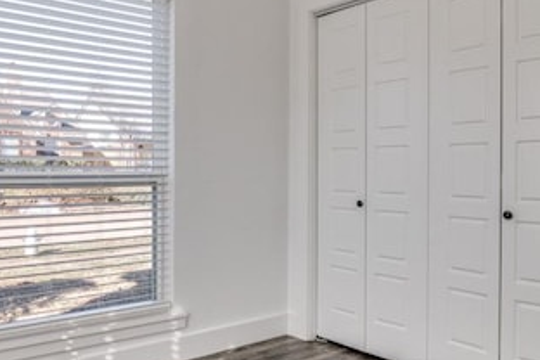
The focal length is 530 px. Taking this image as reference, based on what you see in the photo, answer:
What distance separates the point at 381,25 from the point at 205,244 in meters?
1.76

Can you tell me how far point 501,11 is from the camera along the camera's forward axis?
2884 mm

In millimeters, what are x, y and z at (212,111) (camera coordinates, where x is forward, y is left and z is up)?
(3410, 383, 438)

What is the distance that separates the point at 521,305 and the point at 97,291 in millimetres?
2234

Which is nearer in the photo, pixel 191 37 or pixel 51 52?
pixel 51 52

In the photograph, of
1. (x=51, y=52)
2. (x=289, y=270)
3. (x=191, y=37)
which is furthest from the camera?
(x=289, y=270)

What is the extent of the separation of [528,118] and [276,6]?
72.2 inches

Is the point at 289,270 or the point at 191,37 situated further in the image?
the point at 289,270

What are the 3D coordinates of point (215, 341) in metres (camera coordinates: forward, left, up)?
(3.43, 0.36, -1.05)

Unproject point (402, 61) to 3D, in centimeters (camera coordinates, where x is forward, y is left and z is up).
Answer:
(331, -78, 71)

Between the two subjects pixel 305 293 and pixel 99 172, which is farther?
pixel 305 293

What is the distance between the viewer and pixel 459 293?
3.07 m

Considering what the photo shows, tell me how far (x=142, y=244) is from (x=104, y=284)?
32 cm

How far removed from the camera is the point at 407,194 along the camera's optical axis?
329cm

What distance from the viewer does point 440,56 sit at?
3.13 m

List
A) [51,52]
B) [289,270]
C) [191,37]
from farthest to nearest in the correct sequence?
[289,270]
[191,37]
[51,52]

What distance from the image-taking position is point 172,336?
10.6 ft

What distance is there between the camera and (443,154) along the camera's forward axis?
123 inches

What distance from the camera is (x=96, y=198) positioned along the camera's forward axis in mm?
2919

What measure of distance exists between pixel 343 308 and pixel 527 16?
6.68ft

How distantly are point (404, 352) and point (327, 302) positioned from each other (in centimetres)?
62

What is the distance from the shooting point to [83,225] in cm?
286

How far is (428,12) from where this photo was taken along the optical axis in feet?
10.5
